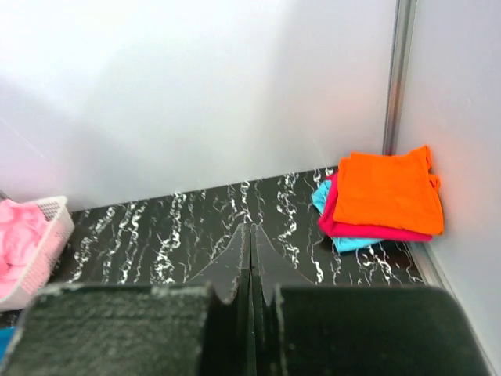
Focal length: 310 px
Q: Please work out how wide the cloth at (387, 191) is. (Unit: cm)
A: about 21.5 centimeters
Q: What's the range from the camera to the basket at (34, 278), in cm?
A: about 77.8 centimeters
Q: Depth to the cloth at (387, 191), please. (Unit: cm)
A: about 68.6 centimeters
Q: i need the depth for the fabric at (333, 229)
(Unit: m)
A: about 0.710 meters
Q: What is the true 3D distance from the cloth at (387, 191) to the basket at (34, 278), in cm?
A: about 89.6 centimeters
